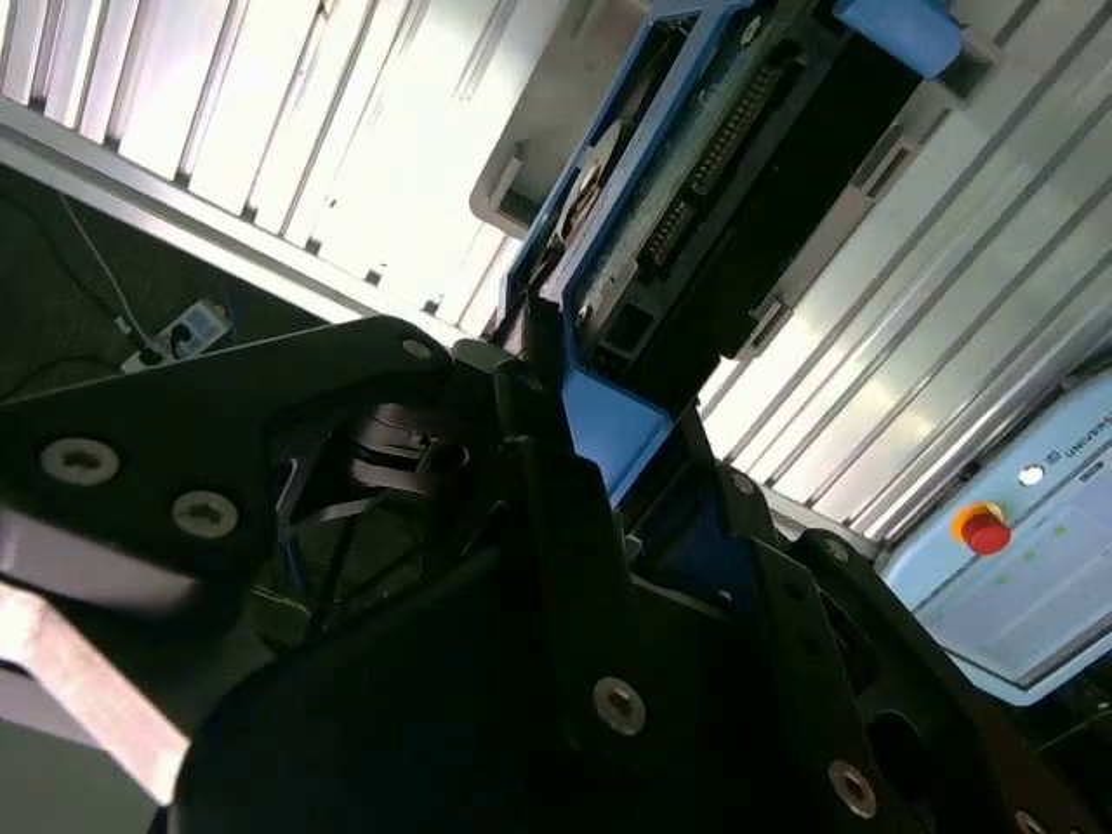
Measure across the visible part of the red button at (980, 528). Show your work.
Real size ≈ 3.0 cm
Opposite edges: (969, 517), (1001, 549)
Size in the image = √((1001 − 969)² + (549 − 517)²) = 45 px
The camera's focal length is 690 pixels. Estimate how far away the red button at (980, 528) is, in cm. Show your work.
Distance from the camera = focal length × real size ÷ size in the image = 690 × 3.0 ÷ 45 = 46.0 cm
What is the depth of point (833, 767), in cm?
6.9
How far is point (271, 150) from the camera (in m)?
0.389
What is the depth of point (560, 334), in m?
0.135
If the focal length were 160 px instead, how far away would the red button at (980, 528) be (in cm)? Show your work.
Distance from the camera = focal length × real size ÷ size in the image = 160 × 3.0 ÷ 45 = 10.7 cm
